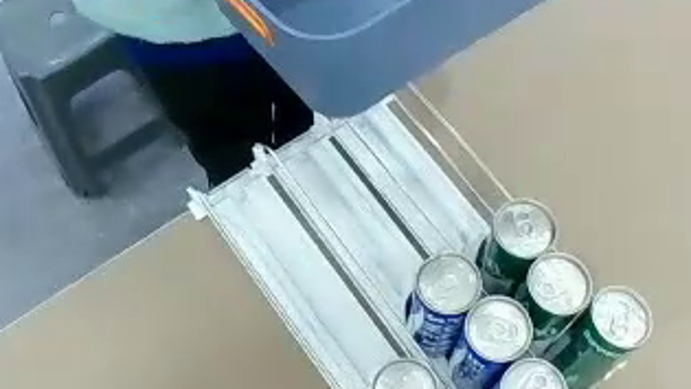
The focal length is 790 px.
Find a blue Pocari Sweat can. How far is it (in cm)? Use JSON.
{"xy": [446, 293], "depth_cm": 59.4}
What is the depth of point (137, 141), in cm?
183.2
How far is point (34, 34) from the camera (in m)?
1.517
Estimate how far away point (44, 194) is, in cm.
185.8
